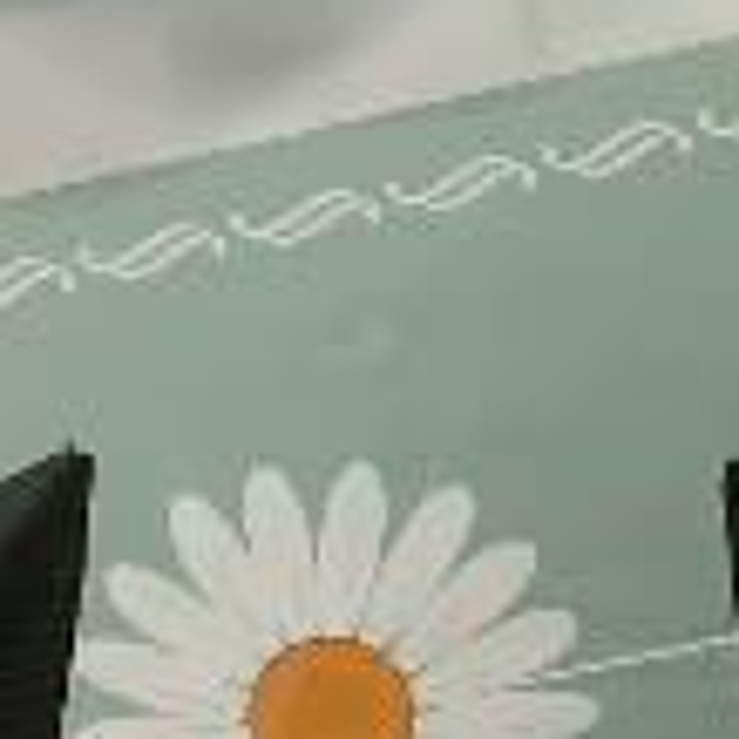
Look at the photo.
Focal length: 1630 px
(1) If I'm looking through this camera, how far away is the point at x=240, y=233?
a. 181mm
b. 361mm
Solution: b.
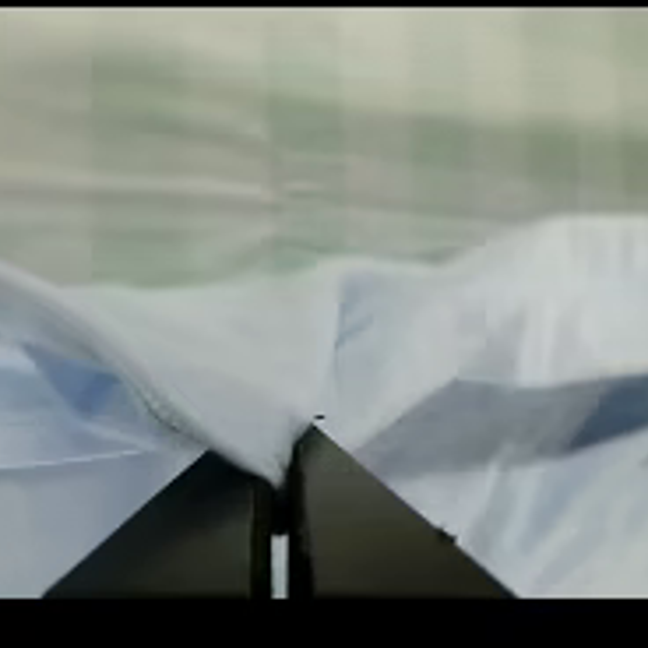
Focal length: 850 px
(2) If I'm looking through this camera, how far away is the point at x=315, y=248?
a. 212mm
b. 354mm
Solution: b.
